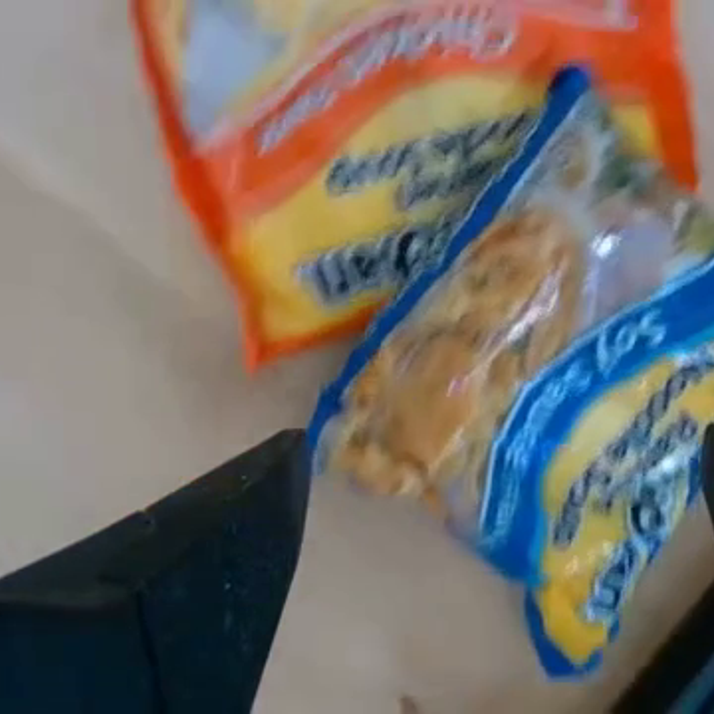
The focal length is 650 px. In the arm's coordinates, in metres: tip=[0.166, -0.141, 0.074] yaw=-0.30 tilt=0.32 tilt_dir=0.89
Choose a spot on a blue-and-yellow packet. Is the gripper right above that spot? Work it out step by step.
Blue-and-yellow packet: at (595, 330)
Spot straight below the gripper: (462, 419)
Gap right in the image ≈ 0.033 m
Gap up in the image ≈ 0.023 m
Image right, in the arm's axes = (cos(yaw), sin(yaw)) = (cos(-0.30), sin(-0.30)) = (0.955, -0.296)
Image up, in the arm's axes = (-sin(yaw), cos(yaw)) = (0.296, 0.955)
Move = gap right · image right + gap up · image up = 0.033 · (0.955, -0.296) + 0.023 · (0.296, 0.955) = (0.038, 0.012) m
New position = tip + move = (0.166, -0.141) + (0.038, 0.012) = (0.204, -0.129) m
Distance to move = √(0.038² + 0.012²) = 0.040 m
Lined up (within 0.02 m)? 0.040 ≥ 0.02, so no
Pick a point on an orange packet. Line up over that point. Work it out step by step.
Orange packet: at (350, 110)
Spot straight below the gripper: (462, 419)
Gap right in the image ≈ -0.028 m
Gap up in the image ≈ 0.076 m
Image right, in the arm's axes = (cos(yaw), sin(yaw)) = (cos(-0.30), sin(-0.30)) = (0.955, -0.296)
Image up, in the arm's axes = (-sin(yaw), cos(yaw)) = (0.296, 0.955)
Move = gap right · image right + gap up · image up = -0.028 · (0.955, -0.296) + 0.076 · (0.296, 0.955) = (-0.004, 0.081) m
New position = tip + move = (0.166, -0.141) + (-0.004, 0.081) = (0.162, -0.060) m
Distance to move = √((-0.004)² + 0.081²) = 0.081 m
Lined up to begin with (within 0.02 m)? 0.081 ≥ 0.02, so no
